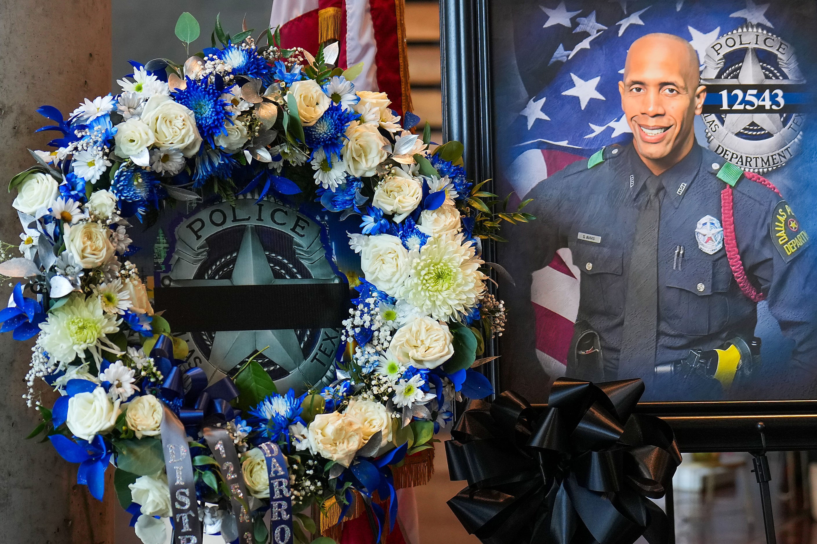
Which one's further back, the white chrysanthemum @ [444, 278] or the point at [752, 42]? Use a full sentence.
Comparing the point at [752, 42] and the white chrysanthemum @ [444, 278], the more distant object is the point at [752, 42].
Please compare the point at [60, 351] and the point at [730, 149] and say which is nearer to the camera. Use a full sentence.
Checking the point at [60, 351] against the point at [730, 149], the one with less depth is the point at [60, 351].
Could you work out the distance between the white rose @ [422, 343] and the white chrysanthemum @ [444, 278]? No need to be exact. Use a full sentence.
The Euclidean distance from the white rose @ [422, 343] to the white chrysanthemum @ [444, 278] measures 3 inches.
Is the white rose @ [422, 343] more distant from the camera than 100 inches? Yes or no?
No
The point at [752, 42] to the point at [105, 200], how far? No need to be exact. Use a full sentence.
The Euclidean distance from the point at [752, 42] to the point at [105, 200] measures 36 inches.
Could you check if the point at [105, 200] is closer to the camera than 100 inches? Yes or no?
Yes
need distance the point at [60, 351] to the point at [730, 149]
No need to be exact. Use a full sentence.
The point at [60, 351] and the point at [730, 149] are 36 inches apart.
